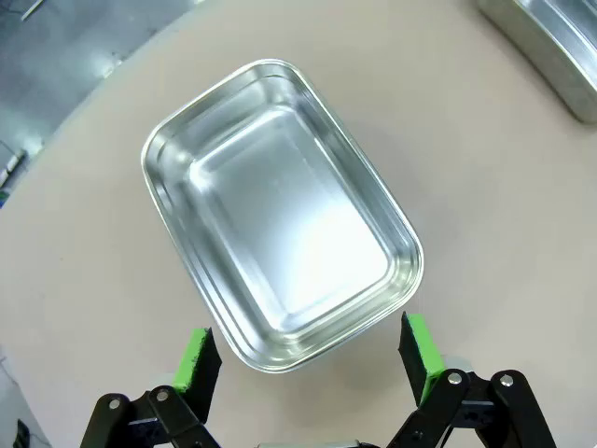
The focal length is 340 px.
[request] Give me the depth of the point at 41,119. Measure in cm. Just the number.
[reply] 146.7
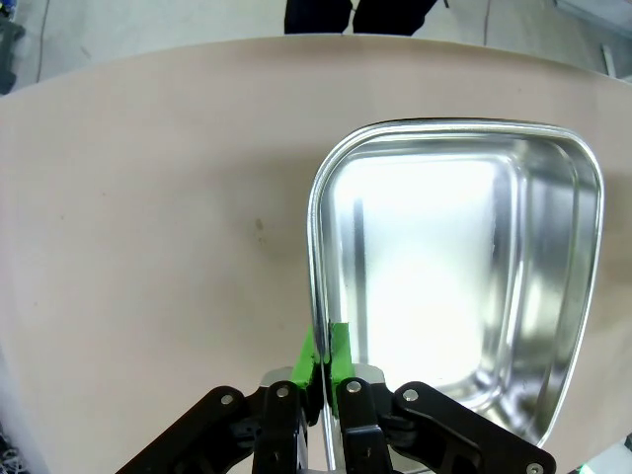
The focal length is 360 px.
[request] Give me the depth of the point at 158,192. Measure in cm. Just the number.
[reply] 28.7
